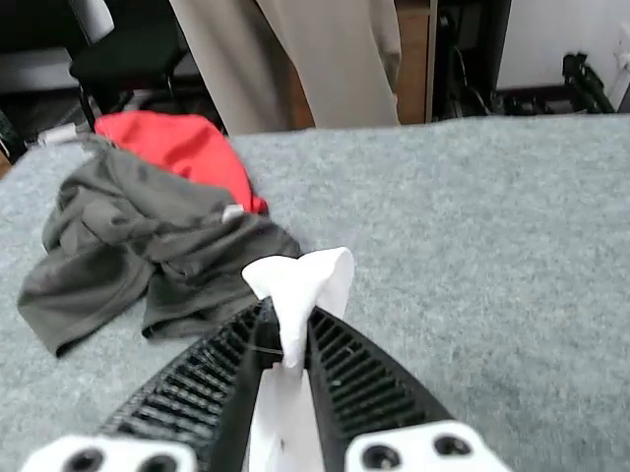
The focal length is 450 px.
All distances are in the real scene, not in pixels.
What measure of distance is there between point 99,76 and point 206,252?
1.707m

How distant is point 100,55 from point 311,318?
2004 mm

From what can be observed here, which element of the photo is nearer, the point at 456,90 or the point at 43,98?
the point at 456,90

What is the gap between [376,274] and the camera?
1.170ft

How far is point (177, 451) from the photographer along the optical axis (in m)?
0.073

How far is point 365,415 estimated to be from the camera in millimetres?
88

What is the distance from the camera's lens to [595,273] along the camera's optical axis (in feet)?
1.069

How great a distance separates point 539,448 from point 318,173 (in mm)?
300

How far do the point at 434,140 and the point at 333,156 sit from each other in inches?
4.20

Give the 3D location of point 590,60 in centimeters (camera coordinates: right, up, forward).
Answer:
(78.4, 46.7, 122.1)

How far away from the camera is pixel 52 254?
1.239 feet

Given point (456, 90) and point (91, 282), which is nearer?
point (91, 282)

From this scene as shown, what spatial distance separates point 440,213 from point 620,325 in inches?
6.03

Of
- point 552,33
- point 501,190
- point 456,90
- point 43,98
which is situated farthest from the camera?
point 43,98

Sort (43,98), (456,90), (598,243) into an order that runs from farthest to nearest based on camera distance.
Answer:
(43,98)
(456,90)
(598,243)

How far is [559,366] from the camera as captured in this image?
0.284 m

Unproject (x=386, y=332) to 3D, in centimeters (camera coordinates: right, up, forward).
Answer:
(6.0, -7.2, 32.0)

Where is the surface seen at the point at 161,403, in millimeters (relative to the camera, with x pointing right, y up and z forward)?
(-28, -34, 89)

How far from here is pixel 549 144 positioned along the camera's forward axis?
0.435 metres

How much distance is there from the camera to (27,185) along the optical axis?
0.539 metres

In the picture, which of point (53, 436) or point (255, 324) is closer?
point (255, 324)

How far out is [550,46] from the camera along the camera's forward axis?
1232 millimetres

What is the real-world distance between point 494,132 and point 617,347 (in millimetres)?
249
